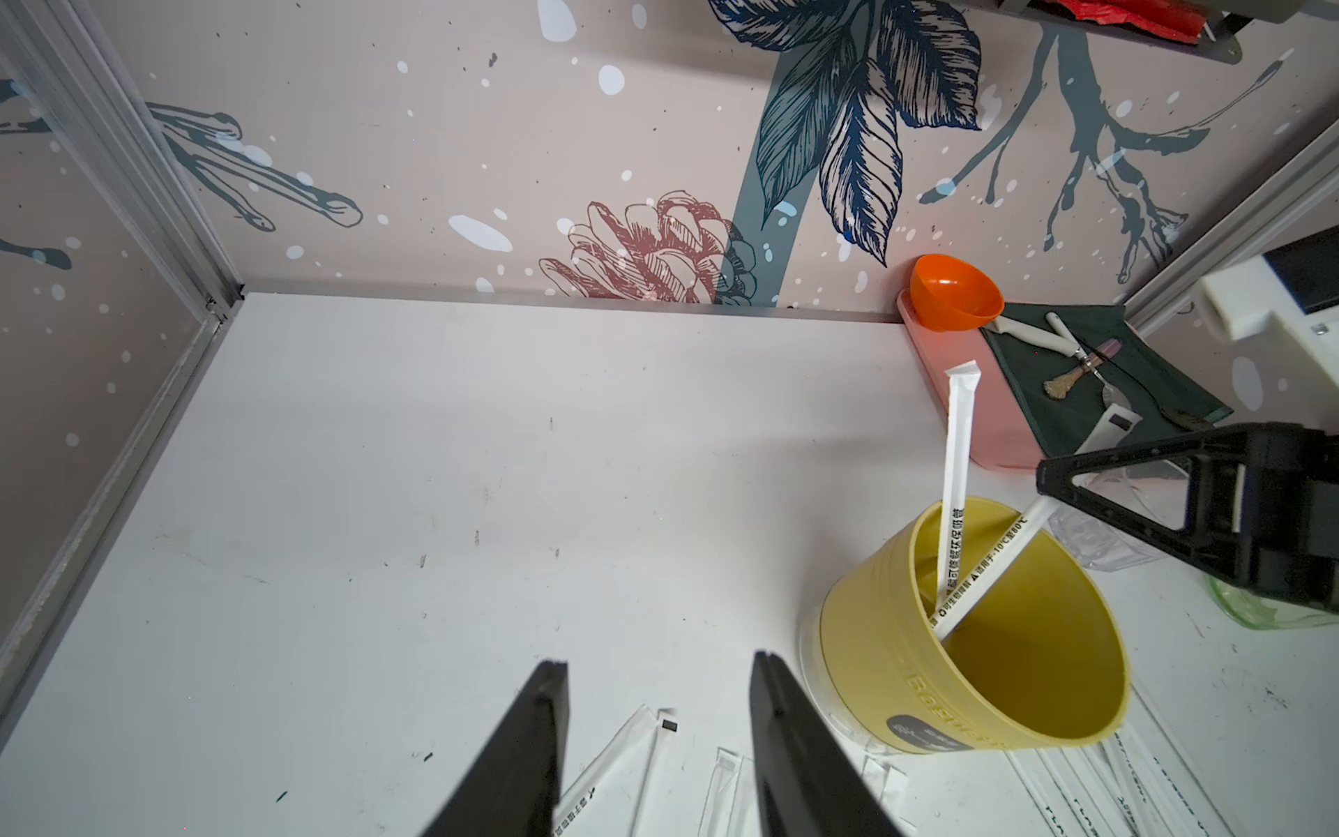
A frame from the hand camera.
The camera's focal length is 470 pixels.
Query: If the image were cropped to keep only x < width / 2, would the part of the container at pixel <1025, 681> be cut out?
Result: Yes
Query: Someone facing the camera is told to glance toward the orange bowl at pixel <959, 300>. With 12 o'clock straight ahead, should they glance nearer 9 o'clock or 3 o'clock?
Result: 9 o'clock
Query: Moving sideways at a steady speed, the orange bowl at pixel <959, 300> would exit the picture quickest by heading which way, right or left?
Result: Right
